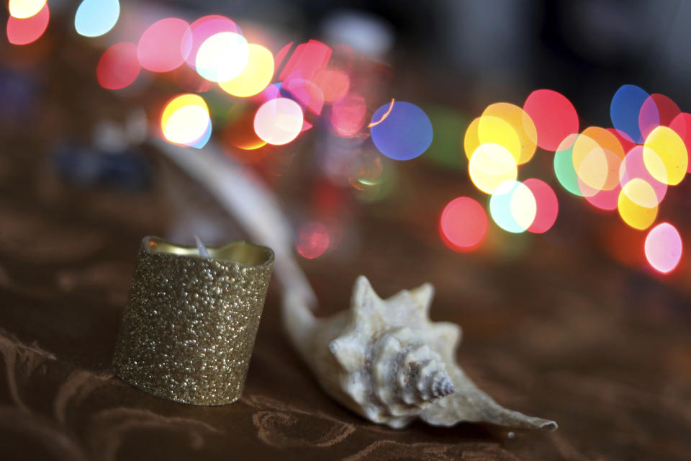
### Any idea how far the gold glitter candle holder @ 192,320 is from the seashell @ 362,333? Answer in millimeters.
49

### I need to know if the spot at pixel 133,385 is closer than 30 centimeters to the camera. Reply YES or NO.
YES

